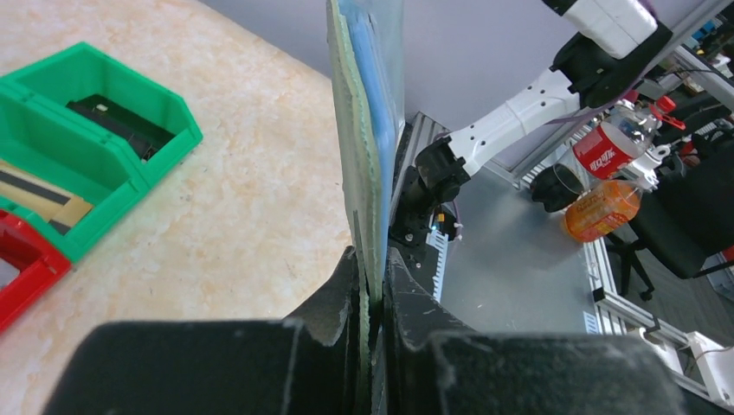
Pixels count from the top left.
Work out how far the point at column 581, row 127 is from the camera's viewpoint. Use centimetres. Number only.
83.0
Camera-to-point at column 224, row 141 range (centimetres)? Number only.
60.1
For this image, is the camera closer to the point at column 506, row 270 or not, when compared with the tan card at column 61, row 207?
no
what depth is the point at column 174, row 317 at
Use centimetres. Number only.
42.4
Of the point at column 516, row 234 and the point at column 40, row 125, which is a longer way from the camera?
point at column 516, row 234
How far away from the viewer does the point at column 647, row 156 sit (centimetres)? Number only.
127.0
What's the as-the-crow-flies distance from the tan card at column 61, row 207 to the point at column 516, row 234 (centimetres)? Number only.
78.1
